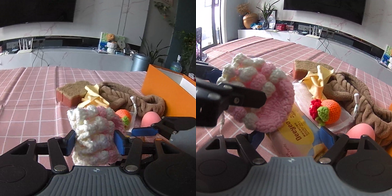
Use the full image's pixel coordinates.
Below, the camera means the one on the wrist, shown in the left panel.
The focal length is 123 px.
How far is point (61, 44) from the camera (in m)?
1.48
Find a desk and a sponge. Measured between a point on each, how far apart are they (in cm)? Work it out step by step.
Desk: at (14, 99), depth ≈ 30.5 cm
Sponge: at (72, 92), depth ≈ 30.8 cm
Gap across the image ≈ 18.6 cm
Depth gap = 30.8 - 30.5 = 0.3 cm
Straight-line distance = sqrt(gap across the image^2 + depth gap^2) = sqrt(18.6^2 + 0.3^2) = 18.6 cm
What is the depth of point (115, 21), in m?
1.48
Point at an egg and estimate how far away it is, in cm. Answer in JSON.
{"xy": [150, 119], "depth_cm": 25.6}
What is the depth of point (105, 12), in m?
1.35
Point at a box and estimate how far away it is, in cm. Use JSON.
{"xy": [169, 95], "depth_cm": 30.3}
